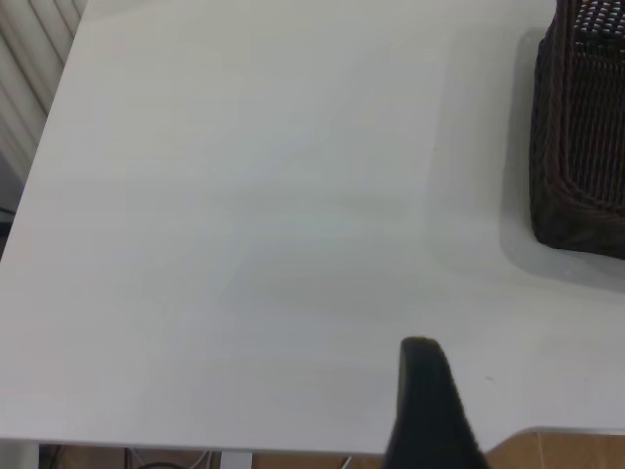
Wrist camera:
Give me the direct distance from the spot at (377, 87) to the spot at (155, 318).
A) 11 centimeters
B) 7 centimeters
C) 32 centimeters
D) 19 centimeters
C) 32 centimeters
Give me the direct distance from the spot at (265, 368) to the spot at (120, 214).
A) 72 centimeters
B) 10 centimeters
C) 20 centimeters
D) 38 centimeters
C) 20 centimeters
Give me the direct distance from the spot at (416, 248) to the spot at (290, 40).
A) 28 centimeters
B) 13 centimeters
A) 28 centimeters
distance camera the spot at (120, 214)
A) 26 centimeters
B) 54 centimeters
B) 54 centimeters
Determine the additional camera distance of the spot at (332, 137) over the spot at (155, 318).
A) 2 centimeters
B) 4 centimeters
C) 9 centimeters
C) 9 centimeters
